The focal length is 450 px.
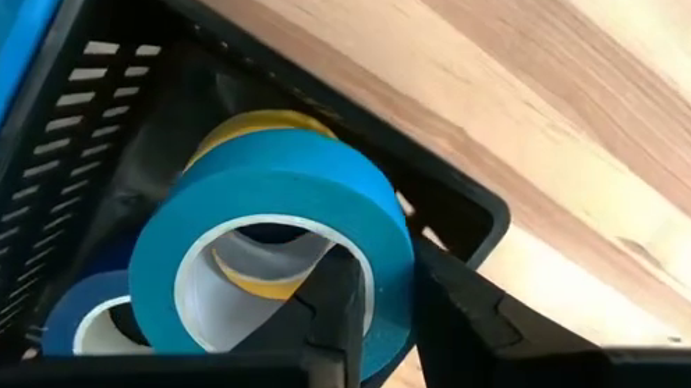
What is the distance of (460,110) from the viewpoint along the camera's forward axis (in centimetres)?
15.7

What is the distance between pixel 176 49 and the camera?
0.13 metres

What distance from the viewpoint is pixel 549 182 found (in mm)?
173

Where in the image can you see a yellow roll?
[261,120]

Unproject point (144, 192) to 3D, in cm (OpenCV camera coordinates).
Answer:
(-6.8, -0.1, 15.1)

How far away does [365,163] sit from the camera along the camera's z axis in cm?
10.2

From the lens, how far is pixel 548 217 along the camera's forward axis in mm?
179

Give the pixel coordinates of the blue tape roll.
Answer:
(276,227)

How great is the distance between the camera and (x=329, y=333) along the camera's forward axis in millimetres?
63

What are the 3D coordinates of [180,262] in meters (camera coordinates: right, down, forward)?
(-0.034, 0.014, 0.093)

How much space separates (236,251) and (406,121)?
73mm

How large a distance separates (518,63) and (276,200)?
0.11 meters

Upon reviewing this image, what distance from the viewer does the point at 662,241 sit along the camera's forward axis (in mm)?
191

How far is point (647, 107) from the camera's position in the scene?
16.4cm

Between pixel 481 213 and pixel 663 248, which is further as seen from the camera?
pixel 663 248

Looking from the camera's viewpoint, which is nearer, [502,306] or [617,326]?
[502,306]

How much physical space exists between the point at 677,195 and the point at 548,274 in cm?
6.1

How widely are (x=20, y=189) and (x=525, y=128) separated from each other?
0.502 ft

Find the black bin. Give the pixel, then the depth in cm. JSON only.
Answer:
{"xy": [452, 210], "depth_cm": 11.3}

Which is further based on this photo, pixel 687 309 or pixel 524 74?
pixel 687 309
